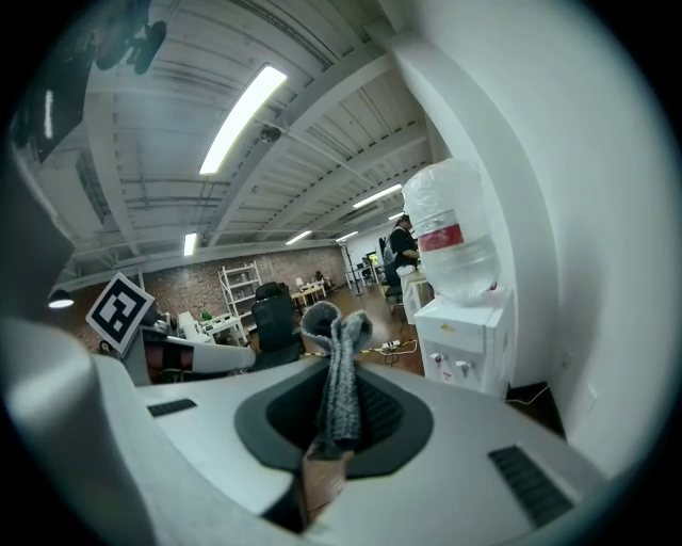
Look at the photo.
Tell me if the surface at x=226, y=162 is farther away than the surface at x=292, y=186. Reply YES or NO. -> NO.
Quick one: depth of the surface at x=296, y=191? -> I'd estimate 3.18 m.
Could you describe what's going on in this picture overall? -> This is a fisheye view of a large indoor workspace with a white ceiling, long bright lights and a brick wall at the back. A gripper in the foreground holds a piece of gray fabric, and a white water cooler stands to the right. Farther back there are a black chair, white shelves, tables and a person in a dark top.
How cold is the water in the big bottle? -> Can't tell from the photo.
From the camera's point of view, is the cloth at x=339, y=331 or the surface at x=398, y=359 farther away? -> The surface at x=398, y=359, I'd say.
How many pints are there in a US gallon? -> 8 pints
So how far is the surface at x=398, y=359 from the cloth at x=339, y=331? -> My estimate is 1.69 m.
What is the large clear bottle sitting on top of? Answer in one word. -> Dispenser
